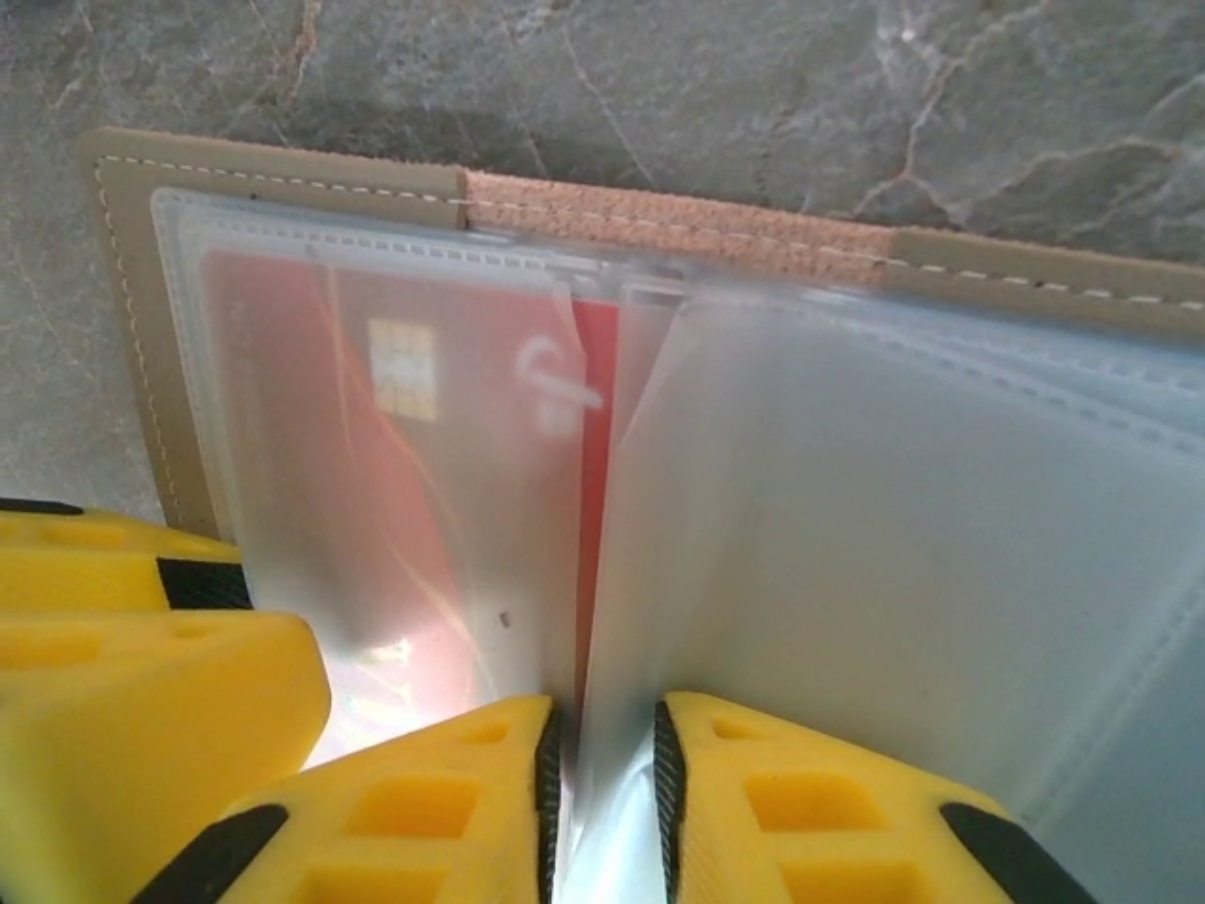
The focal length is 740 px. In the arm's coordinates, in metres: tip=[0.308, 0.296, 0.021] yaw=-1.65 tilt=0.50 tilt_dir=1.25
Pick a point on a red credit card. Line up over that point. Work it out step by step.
Red credit card: pixel (405, 377)
Going straight down, the gripper lands at: (613, 722)
Offset right in the image: about -0.025 m
Offset up in the image: about 0.043 m
Image right, in the arm's axes = (cos(yaw), sin(yaw)) = (cos(-1.65), sin(-1.65)) = (-0.079, -0.997)
Image up, in the arm's axes = (-sin(yaw), cos(yaw)) = (0.997, -0.079)
Move = offset right * image right + offset up * image up = -0.025 * (-0.079, -0.997) + 0.043 * (0.997, -0.079) = (0.045, 0.022) m
Goal = tip + move = (0.308, 0.296) + (0.045, 0.022) = (0.353, 0.318) m
Distance to move = sqrt(0.045^2 + 0.022^2) = 0.050 m
Already lined up (within 0.02 m)? 0.050 >= 0.02, so no
